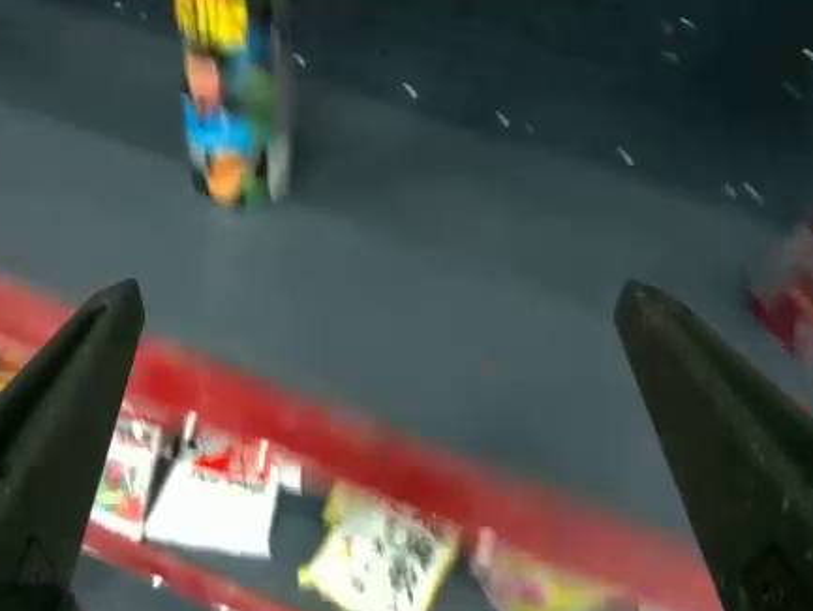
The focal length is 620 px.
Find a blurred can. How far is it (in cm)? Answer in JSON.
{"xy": [231, 98], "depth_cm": 32.7}
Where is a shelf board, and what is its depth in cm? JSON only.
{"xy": [483, 307], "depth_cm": 37.1}
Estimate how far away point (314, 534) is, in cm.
69.8
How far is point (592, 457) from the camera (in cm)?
31.4
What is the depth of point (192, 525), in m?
0.683
